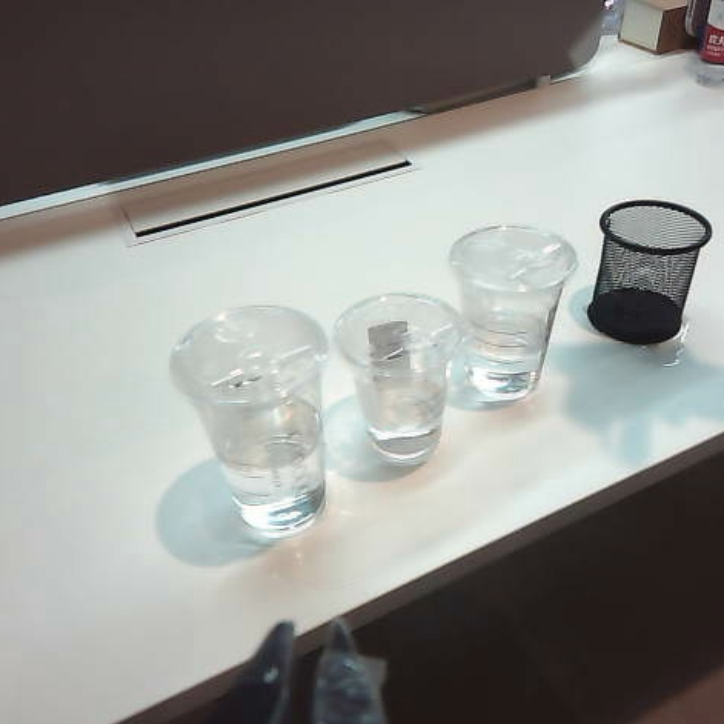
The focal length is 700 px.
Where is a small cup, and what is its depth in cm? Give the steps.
Pixel: (398, 338)
Edges: (397, 294), (397, 463)
Size in pixels = 463 - 294 = 169 px
True size: about 12.8 cm
Distance from the camera = focal length * true size / size in pixels = 700 * 12.8 / 169 = 53.0 cm
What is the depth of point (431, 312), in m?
0.51
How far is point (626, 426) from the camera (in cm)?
56.0
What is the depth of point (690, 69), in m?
1.17
